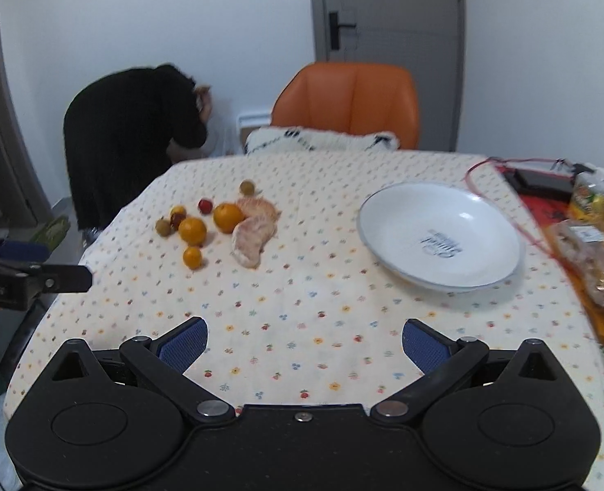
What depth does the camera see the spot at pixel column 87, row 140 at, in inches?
around 36.3 in
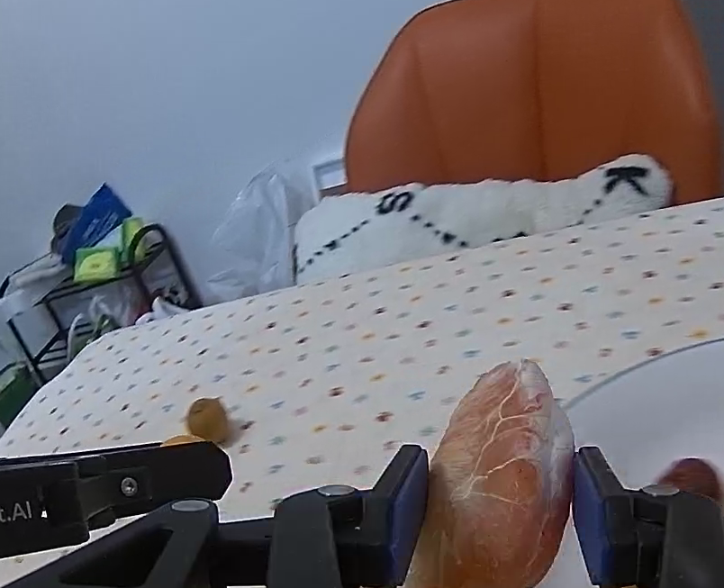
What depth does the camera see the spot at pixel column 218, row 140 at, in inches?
around 70.7 in
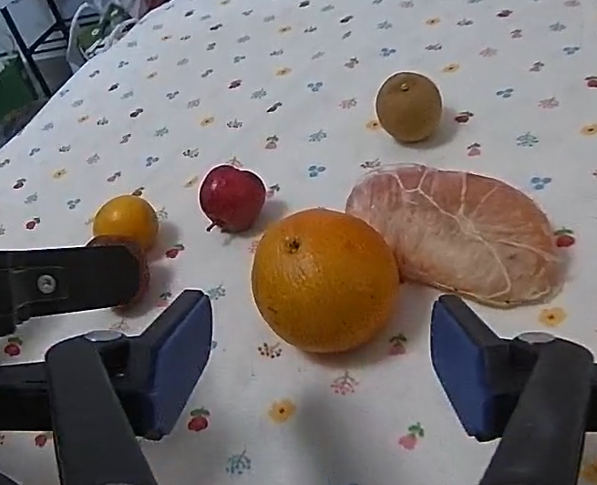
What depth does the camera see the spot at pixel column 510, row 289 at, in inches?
around 7.4 in
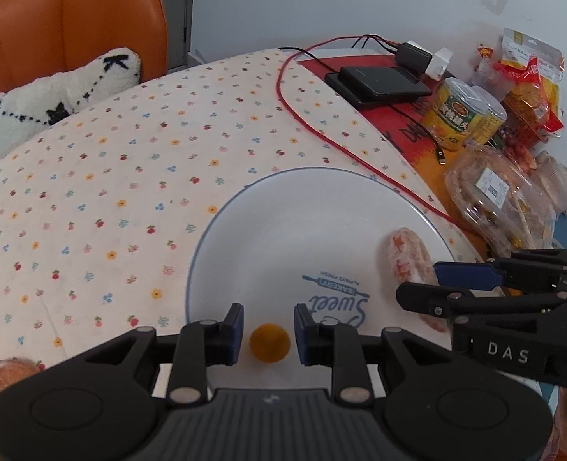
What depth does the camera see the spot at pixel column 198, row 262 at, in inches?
around 6.5 in
